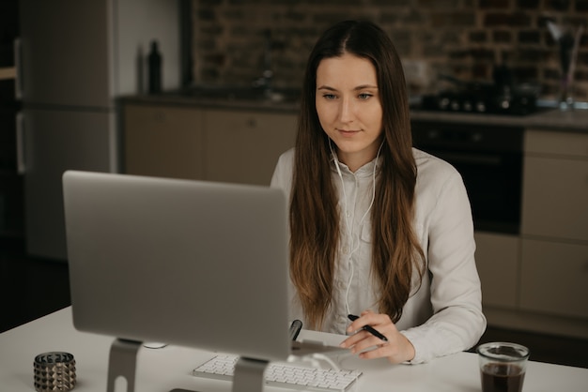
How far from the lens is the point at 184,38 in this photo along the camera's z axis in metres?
5.21

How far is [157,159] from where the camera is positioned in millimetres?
4758

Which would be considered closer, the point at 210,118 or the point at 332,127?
the point at 332,127

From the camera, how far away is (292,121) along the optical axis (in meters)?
4.36

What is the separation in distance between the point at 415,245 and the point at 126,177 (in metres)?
0.83

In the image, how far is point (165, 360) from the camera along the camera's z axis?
5.90ft

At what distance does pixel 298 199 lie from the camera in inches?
86.0

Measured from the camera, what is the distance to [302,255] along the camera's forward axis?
214cm

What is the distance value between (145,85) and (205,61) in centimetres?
46

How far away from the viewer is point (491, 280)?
13.2ft

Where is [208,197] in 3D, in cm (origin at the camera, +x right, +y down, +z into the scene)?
(-13, 0, 140)

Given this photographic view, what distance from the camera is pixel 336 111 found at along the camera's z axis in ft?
6.72

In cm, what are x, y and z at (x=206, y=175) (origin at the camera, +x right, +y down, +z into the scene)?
(-44, -10, 467)

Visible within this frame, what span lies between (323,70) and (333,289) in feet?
1.68

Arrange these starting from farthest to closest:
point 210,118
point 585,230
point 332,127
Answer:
point 210,118 > point 585,230 > point 332,127

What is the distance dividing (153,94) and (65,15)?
0.59 meters

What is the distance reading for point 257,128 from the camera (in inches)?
176

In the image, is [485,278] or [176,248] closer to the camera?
[176,248]

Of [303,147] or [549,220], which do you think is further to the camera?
[549,220]

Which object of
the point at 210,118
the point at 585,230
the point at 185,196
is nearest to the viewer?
the point at 185,196

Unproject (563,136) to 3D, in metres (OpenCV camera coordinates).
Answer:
(1.10, -0.24, 3.80)

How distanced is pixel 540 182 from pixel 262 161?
1344 mm

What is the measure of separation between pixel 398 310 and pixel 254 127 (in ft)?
8.10
